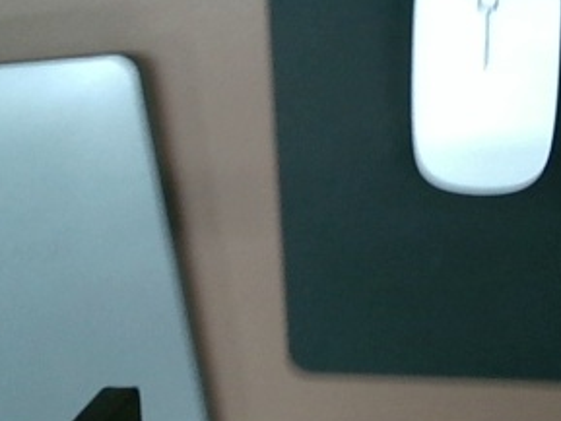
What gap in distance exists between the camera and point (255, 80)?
0.33 m

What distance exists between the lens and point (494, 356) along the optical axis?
0.36 metres

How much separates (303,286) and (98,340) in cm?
10.4

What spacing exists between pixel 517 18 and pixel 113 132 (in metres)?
0.18

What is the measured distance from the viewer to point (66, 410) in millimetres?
410

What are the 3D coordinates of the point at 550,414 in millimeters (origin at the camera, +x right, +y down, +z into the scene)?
(132, 101, 362)

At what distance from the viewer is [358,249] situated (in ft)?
1.16

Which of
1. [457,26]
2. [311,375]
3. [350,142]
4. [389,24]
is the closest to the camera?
[457,26]

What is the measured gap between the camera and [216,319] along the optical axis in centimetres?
38.2

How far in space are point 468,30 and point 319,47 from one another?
6.8 cm

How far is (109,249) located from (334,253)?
0.10 meters

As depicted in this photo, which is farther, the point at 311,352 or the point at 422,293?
the point at 311,352

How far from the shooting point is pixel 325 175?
0.34 m

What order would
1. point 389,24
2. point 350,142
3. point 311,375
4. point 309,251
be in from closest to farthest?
1. point 389,24
2. point 350,142
3. point 309,251
4. point 311,375

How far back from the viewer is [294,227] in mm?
356

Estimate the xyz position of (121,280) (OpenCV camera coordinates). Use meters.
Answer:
(-0.072, 0.032, 0.373)

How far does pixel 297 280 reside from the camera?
36.5cm

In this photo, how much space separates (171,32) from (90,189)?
0.266 feet

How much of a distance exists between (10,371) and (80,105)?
0.483 feet

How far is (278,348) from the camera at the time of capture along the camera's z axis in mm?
381

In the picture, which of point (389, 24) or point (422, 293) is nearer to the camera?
point (389, 24)

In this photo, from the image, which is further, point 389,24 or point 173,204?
point 173,204

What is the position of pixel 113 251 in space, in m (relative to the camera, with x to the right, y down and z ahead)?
(-0.075, 0.018, 0.368)
